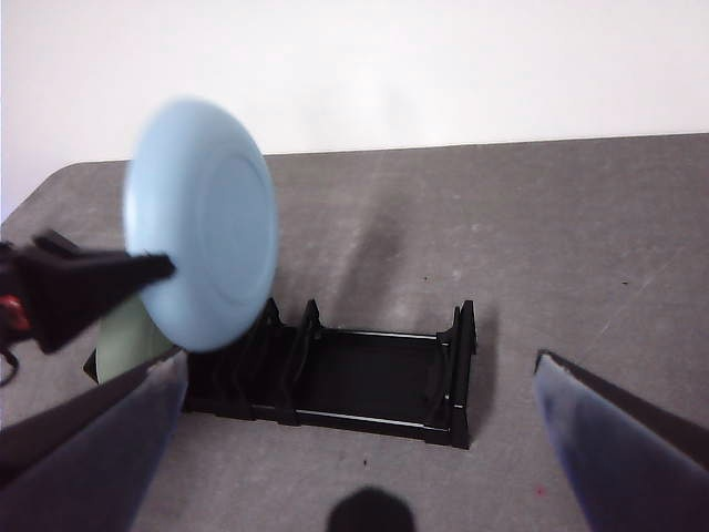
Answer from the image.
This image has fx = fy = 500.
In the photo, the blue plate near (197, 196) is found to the left of the gripper.
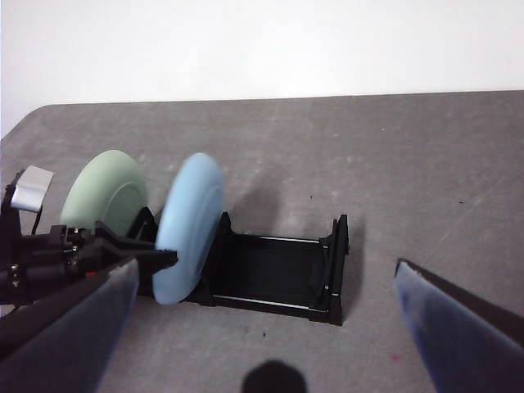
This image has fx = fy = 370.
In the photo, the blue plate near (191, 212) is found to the left of the gripper.
